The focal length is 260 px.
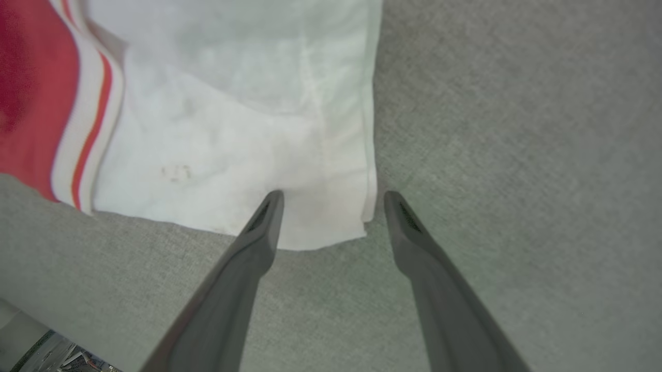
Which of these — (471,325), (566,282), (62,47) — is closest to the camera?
(471,325)

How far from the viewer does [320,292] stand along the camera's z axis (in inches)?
4.97

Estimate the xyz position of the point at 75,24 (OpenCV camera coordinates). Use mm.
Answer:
(-93, -58, 86)

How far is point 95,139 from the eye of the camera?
101 mm

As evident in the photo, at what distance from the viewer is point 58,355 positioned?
0.497ft

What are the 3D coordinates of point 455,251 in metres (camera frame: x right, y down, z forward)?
(0.060, 0.033, 0.119)

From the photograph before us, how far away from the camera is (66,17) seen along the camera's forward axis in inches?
3.37

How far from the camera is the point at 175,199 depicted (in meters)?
0.108

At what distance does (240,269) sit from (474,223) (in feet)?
0.333

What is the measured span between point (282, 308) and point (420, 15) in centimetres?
14.6

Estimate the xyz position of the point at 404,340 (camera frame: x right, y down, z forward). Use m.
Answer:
(0.041, 0.087, 0.135)

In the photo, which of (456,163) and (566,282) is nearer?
(456,163)

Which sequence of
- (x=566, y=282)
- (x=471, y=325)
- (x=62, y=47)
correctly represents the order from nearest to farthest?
(x=471, y=325) < (x=62, y=47) < (x=566, y=282)

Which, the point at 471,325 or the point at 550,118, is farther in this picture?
the point at 550,118

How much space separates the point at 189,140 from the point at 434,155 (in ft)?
0.324

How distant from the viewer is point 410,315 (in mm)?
130

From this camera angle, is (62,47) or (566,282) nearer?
(62,47)

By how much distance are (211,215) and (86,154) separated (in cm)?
5.8

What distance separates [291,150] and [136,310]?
13.1 centimetres

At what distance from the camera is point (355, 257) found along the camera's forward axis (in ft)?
0.392

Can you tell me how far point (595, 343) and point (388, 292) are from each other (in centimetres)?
13.9

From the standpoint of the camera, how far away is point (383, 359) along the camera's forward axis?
13.9cm

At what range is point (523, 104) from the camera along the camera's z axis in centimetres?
10.0
